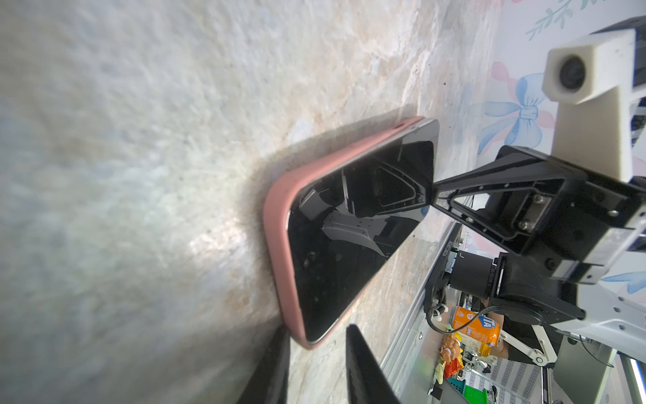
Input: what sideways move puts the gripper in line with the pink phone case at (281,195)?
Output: Left: 10 millimeters
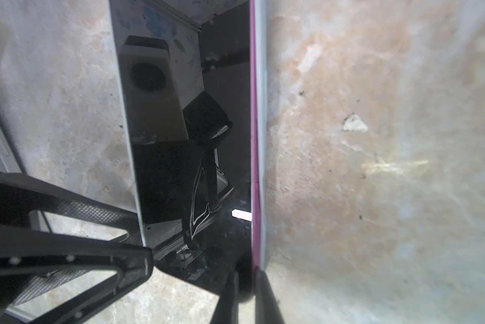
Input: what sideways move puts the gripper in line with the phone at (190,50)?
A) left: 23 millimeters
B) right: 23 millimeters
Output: A
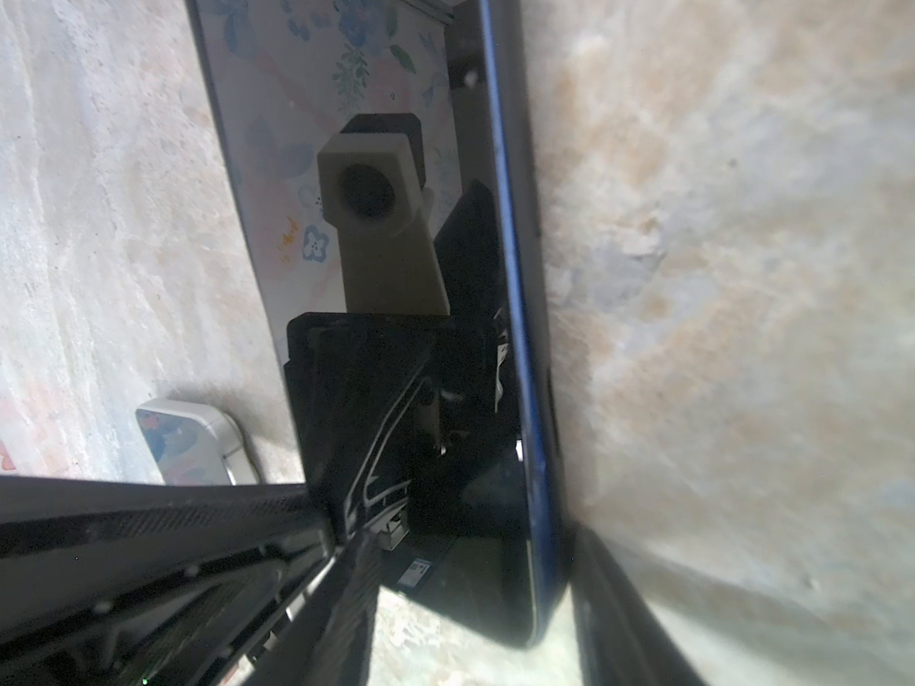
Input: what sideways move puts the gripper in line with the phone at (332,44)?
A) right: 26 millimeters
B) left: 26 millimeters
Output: B
